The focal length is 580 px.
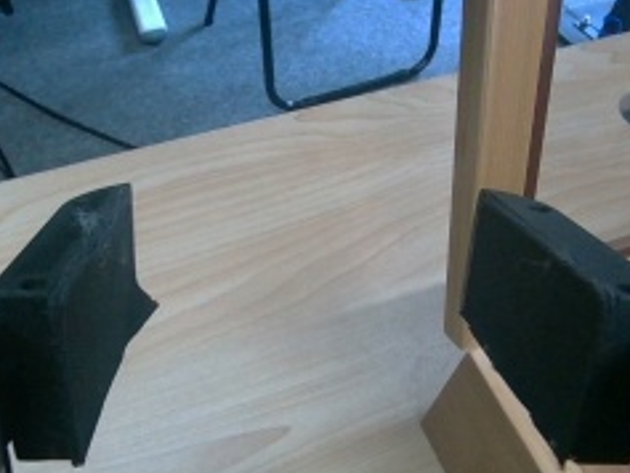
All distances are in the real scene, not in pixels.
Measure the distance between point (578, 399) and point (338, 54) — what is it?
4.510 feet

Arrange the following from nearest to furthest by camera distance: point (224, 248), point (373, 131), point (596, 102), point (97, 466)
point (97, 466)
point (224, 248)
point (373, 131)
point (596, 102)

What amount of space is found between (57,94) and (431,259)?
1160 mm

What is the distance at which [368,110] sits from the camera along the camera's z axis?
394 millimetres

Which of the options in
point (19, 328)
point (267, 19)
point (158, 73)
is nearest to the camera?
point (19, 328)

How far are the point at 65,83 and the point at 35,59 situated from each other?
0.125 metres

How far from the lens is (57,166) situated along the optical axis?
111.3 centimetres

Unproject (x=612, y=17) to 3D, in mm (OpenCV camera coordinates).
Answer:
(724, -539, 1473)

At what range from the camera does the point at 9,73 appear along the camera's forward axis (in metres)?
1.261

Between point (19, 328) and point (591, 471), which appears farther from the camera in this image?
point (591, 471)

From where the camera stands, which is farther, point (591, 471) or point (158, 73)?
point (158, 73)

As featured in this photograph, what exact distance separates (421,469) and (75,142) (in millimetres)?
1087

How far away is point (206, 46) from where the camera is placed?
1364 mm

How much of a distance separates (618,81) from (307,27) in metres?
1.105

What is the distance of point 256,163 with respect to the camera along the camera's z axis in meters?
0.357

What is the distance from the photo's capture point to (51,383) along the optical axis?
0.069 meters

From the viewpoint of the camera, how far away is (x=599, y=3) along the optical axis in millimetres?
1578

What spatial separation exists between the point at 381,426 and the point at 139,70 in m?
1.216

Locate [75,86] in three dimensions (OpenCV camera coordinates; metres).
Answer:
(-0.546, -0.342, 1.250)

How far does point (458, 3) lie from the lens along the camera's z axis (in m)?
1.559

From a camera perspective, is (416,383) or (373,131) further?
(373,131)

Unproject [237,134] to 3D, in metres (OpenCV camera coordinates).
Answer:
(-0.051, -0.067, 0.370)

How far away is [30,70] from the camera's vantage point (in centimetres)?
127.0
